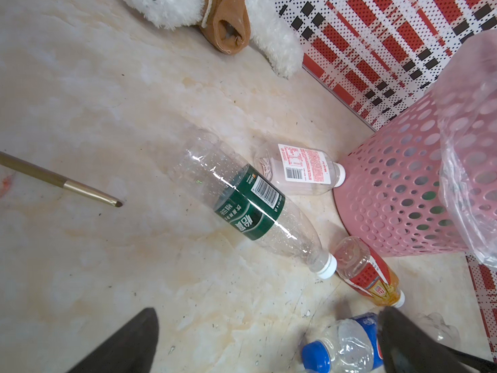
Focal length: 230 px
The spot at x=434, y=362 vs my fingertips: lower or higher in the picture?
Lower.
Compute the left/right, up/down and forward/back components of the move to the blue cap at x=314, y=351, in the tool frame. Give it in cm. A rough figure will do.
Right 5 centimetres / down 18 centimetres / forward 9 centimetres.
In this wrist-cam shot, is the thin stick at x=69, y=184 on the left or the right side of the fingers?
Left.
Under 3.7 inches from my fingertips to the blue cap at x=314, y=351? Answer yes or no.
No.
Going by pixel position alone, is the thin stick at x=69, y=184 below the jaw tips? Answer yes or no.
No.
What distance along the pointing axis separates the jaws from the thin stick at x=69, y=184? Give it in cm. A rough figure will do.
11 centimetres.
